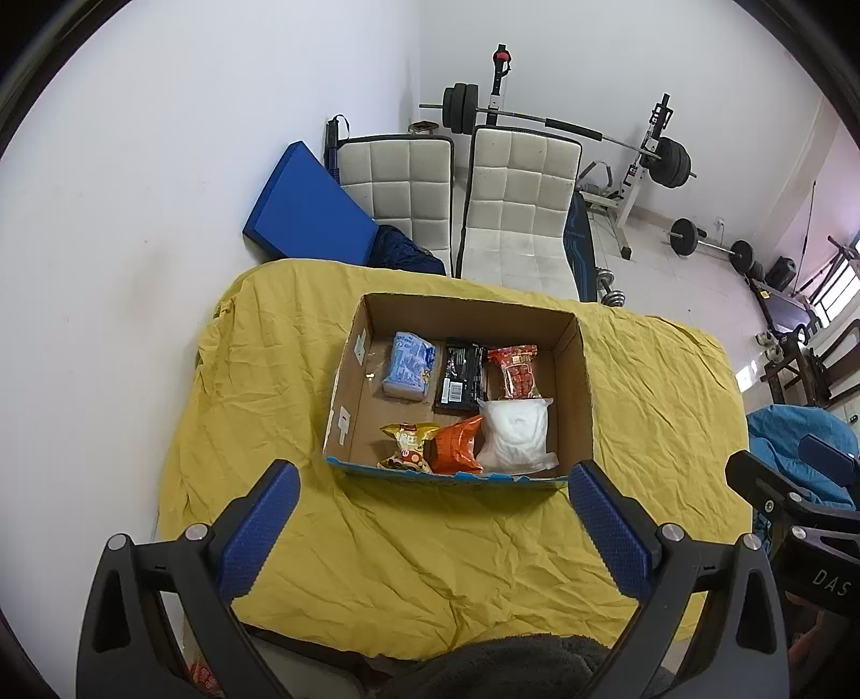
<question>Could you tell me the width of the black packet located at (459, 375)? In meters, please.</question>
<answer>around 0.06 meters</answer>
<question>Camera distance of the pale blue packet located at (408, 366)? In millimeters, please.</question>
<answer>around 490 millimeters</answer>
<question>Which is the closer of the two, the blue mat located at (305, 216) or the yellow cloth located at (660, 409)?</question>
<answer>the yellow cloth</answer>
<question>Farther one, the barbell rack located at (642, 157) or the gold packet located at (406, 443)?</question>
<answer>the barbell rack</answer>
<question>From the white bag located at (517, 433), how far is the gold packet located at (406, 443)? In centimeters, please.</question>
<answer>around 15 centimeters</answer>
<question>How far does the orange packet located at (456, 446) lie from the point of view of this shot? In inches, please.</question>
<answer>around 17 inches</answer>
